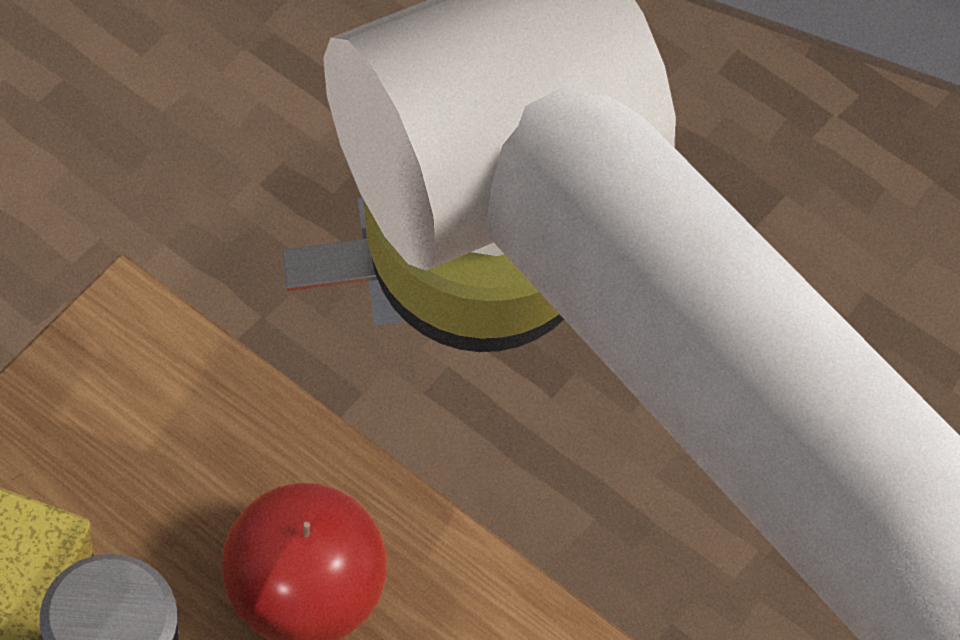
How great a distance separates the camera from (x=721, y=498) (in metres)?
2.159

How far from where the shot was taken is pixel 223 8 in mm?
2337

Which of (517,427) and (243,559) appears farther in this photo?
(517,427)

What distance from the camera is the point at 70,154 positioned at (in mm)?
2259

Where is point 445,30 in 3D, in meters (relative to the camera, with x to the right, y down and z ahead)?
(-0.008, -0.069, 0.669)

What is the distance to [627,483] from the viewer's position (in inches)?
85.01

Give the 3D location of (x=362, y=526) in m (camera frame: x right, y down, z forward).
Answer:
(-0.050, 0.088, 1.195)

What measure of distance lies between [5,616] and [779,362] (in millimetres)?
632

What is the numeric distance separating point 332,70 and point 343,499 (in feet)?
1.729

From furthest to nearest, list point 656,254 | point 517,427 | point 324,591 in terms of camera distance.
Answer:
point 517,427 → point 324,591 → point 656,254

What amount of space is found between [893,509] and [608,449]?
1572 millimetres

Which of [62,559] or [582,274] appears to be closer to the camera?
[582,274]

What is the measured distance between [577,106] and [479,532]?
0.614 metres

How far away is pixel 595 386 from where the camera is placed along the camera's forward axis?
7.207ft

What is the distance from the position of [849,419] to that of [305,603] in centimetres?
59.4

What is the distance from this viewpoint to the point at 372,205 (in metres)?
0.708

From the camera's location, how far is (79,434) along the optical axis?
4.159 feet

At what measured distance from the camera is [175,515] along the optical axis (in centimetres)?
125.3

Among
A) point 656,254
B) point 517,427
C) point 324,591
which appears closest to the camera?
point 656,254

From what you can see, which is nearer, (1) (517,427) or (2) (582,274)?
(2) (582,274)

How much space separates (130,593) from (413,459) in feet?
3.508

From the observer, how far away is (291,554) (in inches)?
46.40

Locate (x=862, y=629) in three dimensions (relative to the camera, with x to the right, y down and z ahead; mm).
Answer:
(83, 67, 609)
